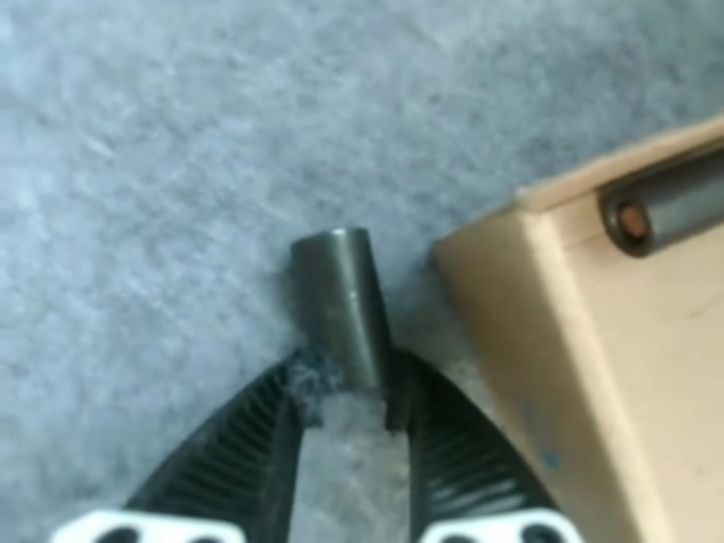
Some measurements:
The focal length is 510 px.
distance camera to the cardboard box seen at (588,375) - 7.0cm
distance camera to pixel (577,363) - 7.1cm
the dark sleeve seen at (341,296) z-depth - 9.8cm
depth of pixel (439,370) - 11.7cm
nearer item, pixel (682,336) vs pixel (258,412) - pixel (258,412)
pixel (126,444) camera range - 10.9cm
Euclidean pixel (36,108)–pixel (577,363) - 11.9cm
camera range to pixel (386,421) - 11.5cm
